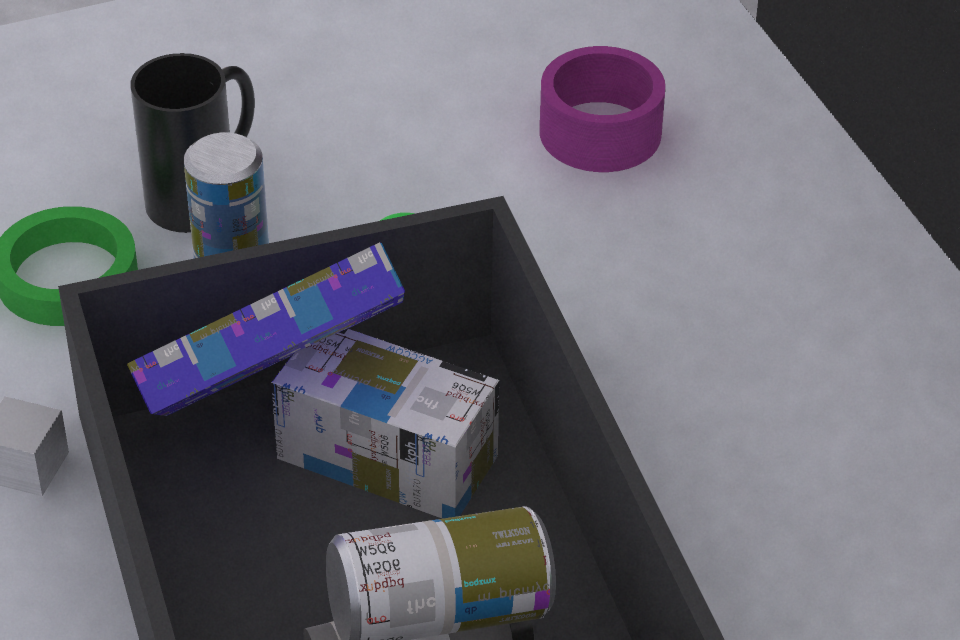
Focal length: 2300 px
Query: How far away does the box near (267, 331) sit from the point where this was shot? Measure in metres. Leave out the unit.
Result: 1.4
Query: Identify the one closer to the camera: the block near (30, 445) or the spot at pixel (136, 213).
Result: block near (30, 445)
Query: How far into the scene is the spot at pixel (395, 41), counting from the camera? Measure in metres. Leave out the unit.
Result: 1.9
